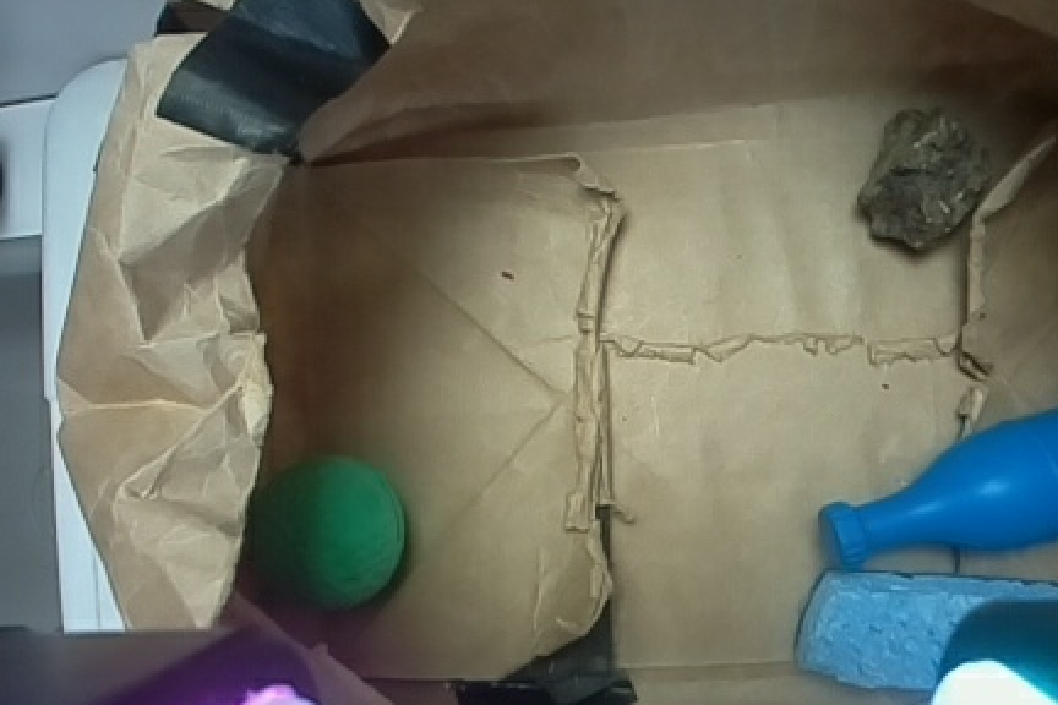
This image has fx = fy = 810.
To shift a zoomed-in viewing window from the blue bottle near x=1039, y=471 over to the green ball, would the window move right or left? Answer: Left
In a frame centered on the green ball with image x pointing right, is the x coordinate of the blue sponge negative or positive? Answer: Positive
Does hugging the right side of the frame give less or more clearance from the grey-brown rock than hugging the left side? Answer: Less
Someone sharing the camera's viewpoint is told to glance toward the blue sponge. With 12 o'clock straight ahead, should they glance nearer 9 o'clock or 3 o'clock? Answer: 3 o'clock
